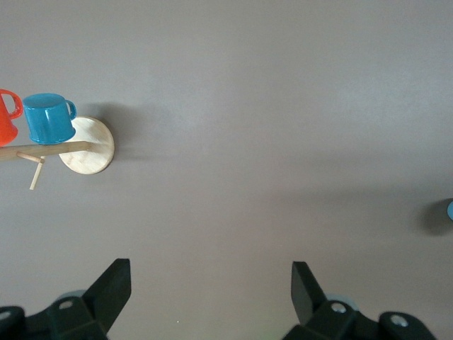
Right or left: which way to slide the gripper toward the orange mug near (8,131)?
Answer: Should be left.
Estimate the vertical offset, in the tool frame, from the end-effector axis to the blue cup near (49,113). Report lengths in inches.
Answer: Go 5.4 inches up.
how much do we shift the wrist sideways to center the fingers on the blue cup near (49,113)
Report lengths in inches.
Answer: About 11.6 inches left, I think.
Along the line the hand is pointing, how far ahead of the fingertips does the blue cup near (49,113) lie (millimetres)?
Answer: About 311 millimetres, forward only.
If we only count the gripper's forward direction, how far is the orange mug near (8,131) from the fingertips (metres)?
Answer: Roughly 0.217 metres ahead of the tips.
